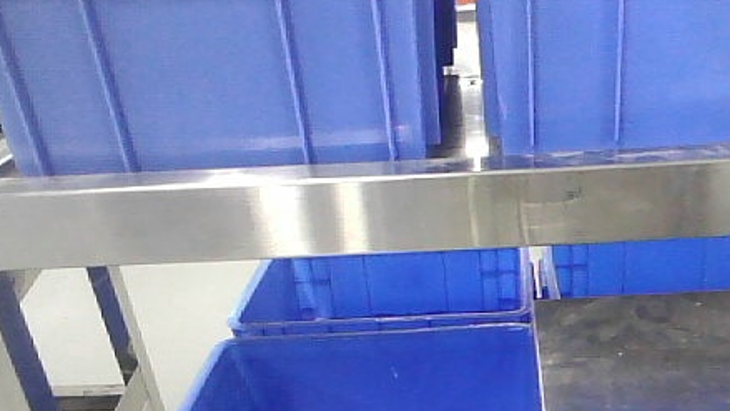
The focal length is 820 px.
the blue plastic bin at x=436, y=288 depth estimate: 1457mm
